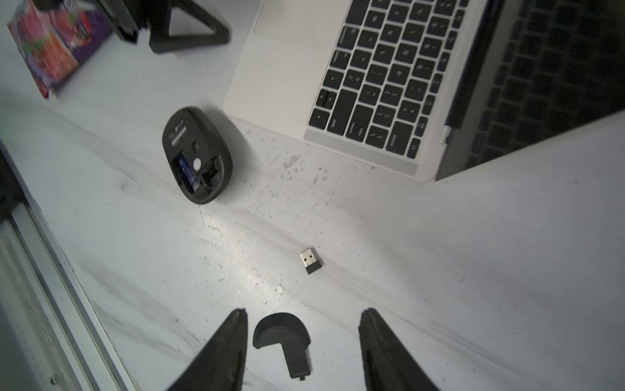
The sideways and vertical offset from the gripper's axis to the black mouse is 10.6 cm left and 2.5 cm up.
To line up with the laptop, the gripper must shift left.
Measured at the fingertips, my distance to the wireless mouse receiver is 11.1 cm.
